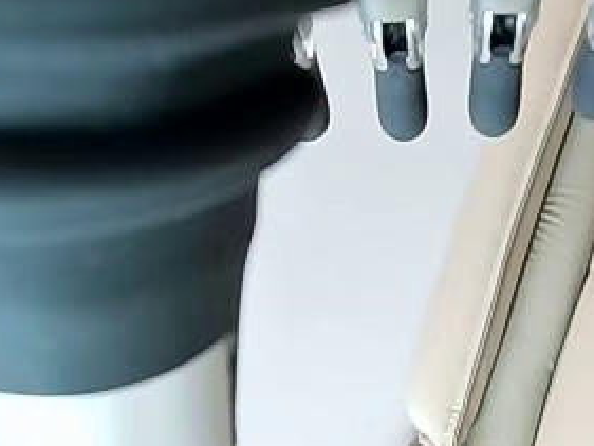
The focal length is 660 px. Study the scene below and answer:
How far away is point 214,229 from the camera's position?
0.064m

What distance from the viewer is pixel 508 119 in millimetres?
181

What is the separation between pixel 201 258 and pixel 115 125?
0.016m

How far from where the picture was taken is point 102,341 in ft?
0.214

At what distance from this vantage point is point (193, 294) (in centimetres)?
6.8

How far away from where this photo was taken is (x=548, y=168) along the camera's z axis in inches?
27.87

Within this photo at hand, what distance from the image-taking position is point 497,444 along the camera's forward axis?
0.694 meters

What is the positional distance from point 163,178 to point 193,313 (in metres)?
0.018

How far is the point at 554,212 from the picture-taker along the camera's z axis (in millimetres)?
712

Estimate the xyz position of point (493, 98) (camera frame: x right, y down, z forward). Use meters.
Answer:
(0.050, -0.032, 0.168)

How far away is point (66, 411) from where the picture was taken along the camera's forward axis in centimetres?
6.9

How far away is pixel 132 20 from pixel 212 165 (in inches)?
0.50

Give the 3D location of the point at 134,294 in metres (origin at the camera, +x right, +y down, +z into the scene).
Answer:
(-0.015, 0.007, 0.063)

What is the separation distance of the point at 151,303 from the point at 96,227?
11 millimetres

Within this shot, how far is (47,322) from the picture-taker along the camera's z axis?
62 millimetres

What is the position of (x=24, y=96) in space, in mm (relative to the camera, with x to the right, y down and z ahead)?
(-21, -10, 55)
